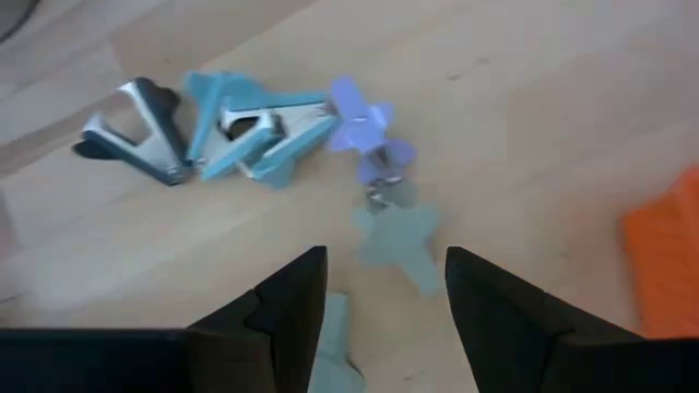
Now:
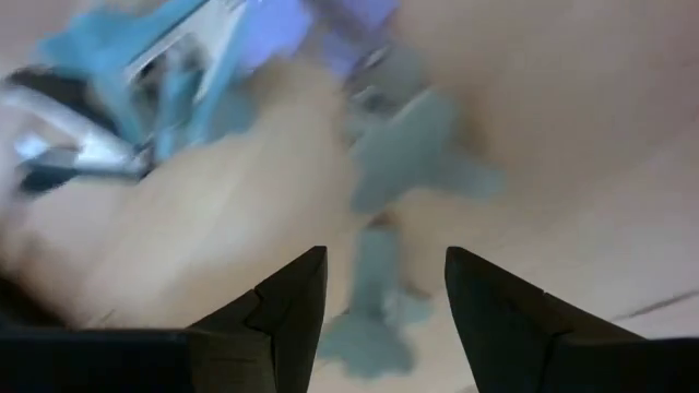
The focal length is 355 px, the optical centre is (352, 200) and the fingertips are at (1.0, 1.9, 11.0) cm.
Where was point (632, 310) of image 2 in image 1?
out of view
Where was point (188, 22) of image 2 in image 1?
[287, 109]
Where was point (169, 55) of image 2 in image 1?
[262, 119]
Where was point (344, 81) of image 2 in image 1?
[364, 185]
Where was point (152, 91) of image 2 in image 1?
[232, 133]
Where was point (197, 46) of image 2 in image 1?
[283, 124]
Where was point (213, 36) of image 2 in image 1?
[298, 124]
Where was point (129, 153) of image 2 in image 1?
[174, 163]
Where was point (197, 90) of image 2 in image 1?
[271, 147]
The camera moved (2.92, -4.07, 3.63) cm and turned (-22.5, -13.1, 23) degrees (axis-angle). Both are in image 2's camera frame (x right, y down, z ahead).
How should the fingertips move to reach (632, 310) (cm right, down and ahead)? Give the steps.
Same point in image 1: out of view, so can't triangulate
Estimated depth ≈ 13.0 cm
Right of the camera ≈ 10.4 cm
Down from the camera ≈ 4.1 cm
Offset = (right, down, depth) - fingertips = (10.4, 4.1, 13.0) - (1.0, 1.9, 11.0) = (9.4, 2.2, 2.0) cm
Between the fingers? no
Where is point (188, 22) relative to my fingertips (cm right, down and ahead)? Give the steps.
Same point in image 1: (287, 109)
Lens distortion: small
Corrected for the turn = (287, 109) rotated by (22.5, 13.1, -23) degrees = (297, -32)
Shift in x = 297 - 188 = 109 px
Pixels from centre = 297 - 352 = -55 px
Depth = (focal length · move right - pixels from centre · move ahead) / shift = (355 · 2.92 - (-55) · 3.63) / 109 = (1036.6 - (-199.65)) / 109 = 1236.25 / 109 = 11.3 cm
Right of the camera = (x - centre x) · depth / focal length = (188 - 352) · 11.3 / 355 = -5.2 cm
Down from the camera = (y - centre y) · depth / focal length = (22 - 200) · 11.3 / 355 = -5.7 cm
Offset = (right, down, depth) - fingertips = (-5.2, -5.7, 11.3) - (1.0, 1.9, 11.0) = (-6.2, -7.6, 0.3) cm
Between the fingers? no
